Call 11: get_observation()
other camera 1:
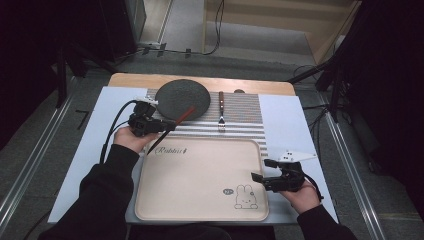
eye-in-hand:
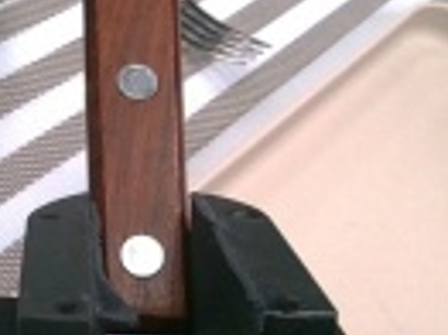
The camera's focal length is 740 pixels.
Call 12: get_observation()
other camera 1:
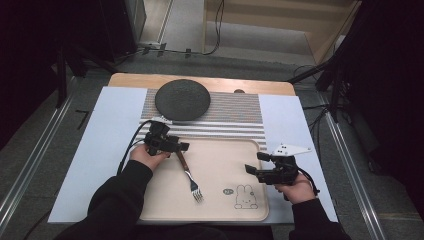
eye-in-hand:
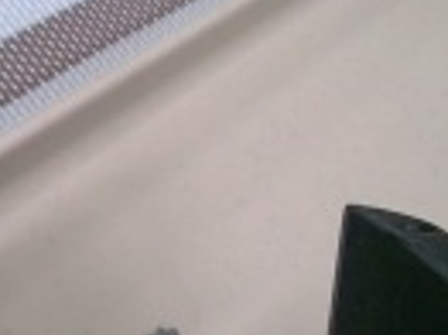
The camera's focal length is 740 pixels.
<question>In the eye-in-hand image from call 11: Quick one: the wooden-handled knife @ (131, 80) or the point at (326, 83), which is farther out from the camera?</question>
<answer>point at (326, 83)</answer>
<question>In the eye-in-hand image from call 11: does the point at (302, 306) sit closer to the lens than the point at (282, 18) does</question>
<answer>yes</answer>
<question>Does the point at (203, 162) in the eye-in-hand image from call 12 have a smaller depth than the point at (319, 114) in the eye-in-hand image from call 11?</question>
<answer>yes</answer>
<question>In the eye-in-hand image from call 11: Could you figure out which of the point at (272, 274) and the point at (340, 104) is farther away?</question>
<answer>point at (340, 104)</answer>
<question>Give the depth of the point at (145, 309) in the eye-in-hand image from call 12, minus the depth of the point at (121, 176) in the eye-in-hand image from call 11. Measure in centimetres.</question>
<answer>2.6</answer>
